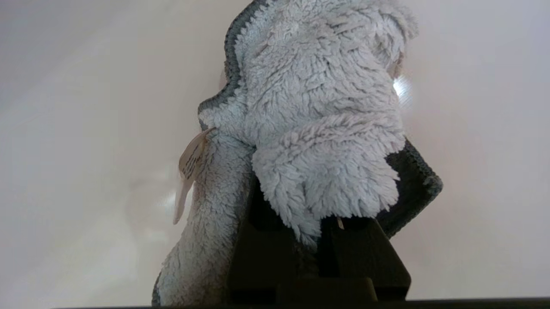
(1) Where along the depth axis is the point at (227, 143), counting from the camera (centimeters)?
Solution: roughly 11.9 cm
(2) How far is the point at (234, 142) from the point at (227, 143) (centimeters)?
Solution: roughly 0.3 cm
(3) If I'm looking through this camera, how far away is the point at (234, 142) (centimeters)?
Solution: roughly 11.8 cm
